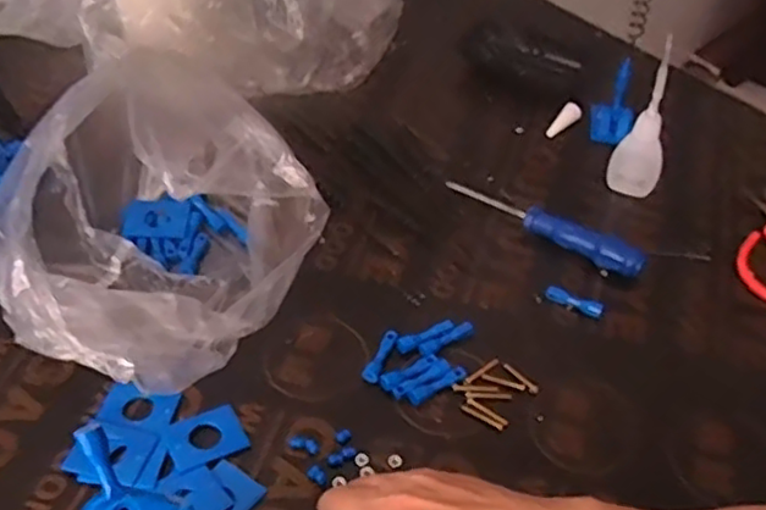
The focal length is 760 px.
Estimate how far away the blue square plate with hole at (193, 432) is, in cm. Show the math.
Edge pixels: (167, 451), (242, 425)
True size across the line of sight ≈ 4.5 cm
Size in the image = √((242 − 167)² + (451 − 425)²) = 79 px
Distance from the camera = focal length × true size ÷ size in the image = 760 × 4.5 ÷ 79 = 43.3 cm
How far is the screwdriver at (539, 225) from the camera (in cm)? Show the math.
Edge pixels: (449, 181), (639, 275)
True size across the line of sight ≈ 14.9 cm
Size in the image = √((639 − 449)² + (275 − 181)²) = 212 px
Distance from the camera = focal length × true size ÷ size in the image = 760 × 14.9 ÷ 212 = 53.4 cm
